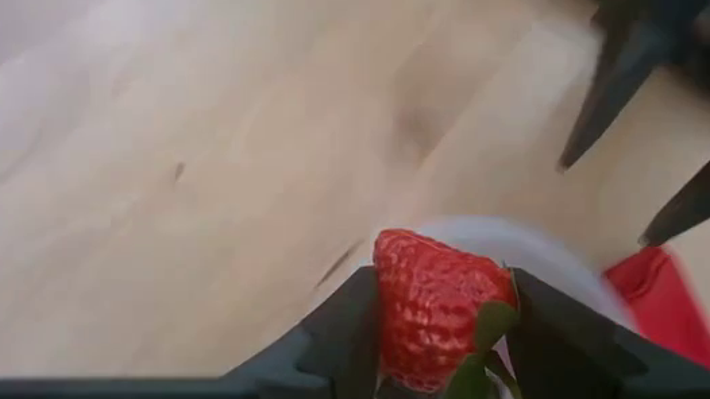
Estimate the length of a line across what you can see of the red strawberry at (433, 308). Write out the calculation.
Actual span ≈ 3.2 cm
Endpoints: (406, 385), (454, 249)
Span in the image = √((454 - 406)² + (385 - 249)²) = 144 px
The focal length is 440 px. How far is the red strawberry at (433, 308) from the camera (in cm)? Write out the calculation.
Depth = focal length × actual span / span in the image = 440 × 3.2 / 144 = 9.8 cm
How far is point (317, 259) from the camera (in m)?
0.214
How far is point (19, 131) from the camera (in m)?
0.199
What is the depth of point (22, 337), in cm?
17.1
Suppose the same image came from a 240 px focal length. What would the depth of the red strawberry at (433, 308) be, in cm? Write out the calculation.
Depth = focal length × actual span / span in the image = 240 × 3.2 / 144 = 5.3 cm
